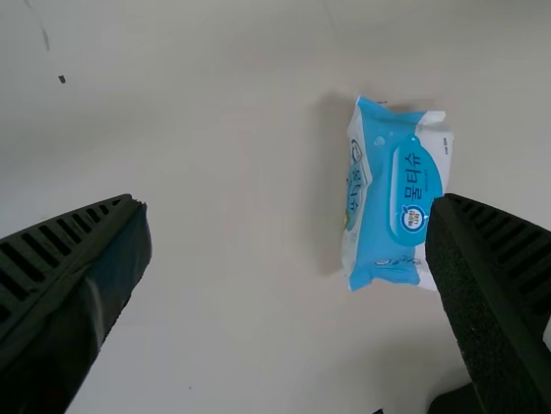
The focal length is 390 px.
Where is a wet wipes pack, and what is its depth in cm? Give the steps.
Location: (400, 152)
Opposite edges: (392, 282), (401, 114)
Apparent size = √((401 − 392)² + (282 − 114)²) = 168 px
Real size ≈ 13.5 cm
Depth = focal length × real size ÷ apparent size = 390 × 13.5 ÷ 168 = 31.3 cm
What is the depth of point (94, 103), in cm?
30.1
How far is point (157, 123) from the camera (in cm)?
30.8
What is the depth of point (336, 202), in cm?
32.8
